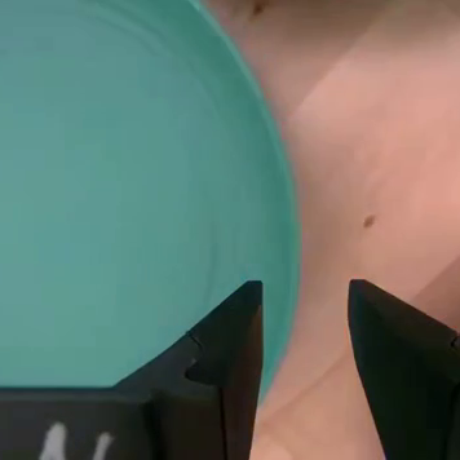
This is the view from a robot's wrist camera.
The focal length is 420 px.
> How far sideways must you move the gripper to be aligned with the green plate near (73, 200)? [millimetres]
101 millimetres to the left, more or less.
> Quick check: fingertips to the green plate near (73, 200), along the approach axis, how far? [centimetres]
Around 9.3 centimetres forward.
